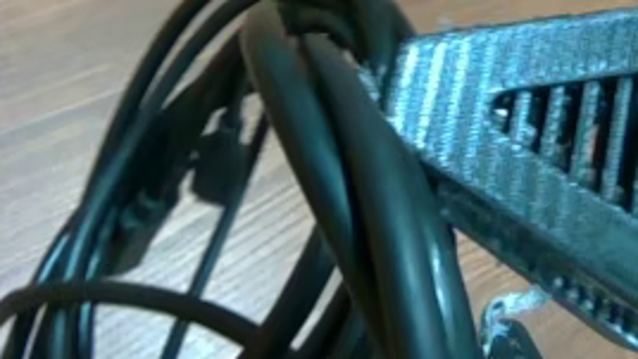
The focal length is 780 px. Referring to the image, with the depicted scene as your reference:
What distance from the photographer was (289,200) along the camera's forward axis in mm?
623

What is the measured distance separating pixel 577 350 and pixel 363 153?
596 millimetres

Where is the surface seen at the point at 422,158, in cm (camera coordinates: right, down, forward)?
(1.4, -0.3, 10.5)

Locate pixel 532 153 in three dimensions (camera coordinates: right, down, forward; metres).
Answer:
(0.029, -0.003, 0.104)

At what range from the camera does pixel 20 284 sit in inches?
22.22

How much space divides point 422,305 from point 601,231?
0.126 ft

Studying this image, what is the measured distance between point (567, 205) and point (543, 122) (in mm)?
12

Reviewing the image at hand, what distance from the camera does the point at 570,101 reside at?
0.105m

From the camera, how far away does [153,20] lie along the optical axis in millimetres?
658

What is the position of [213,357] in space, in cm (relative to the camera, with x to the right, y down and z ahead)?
(-6.6, 11.6, 55.3)

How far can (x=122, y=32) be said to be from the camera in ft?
2.130

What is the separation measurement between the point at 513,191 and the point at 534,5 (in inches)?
27.53

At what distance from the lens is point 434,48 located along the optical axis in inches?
4.20

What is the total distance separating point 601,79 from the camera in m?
0.104

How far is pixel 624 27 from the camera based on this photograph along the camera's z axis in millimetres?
103

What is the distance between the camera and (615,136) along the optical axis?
0.104 m
